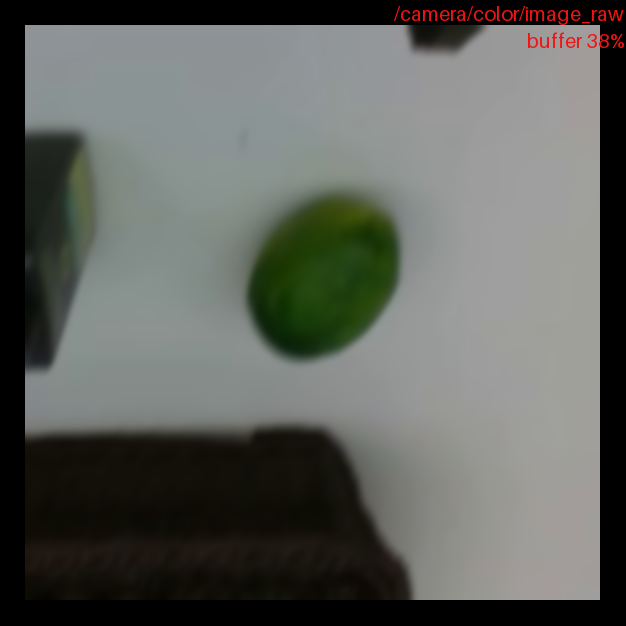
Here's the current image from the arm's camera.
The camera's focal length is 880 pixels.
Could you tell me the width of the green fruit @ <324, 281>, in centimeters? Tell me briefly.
8.1 cm
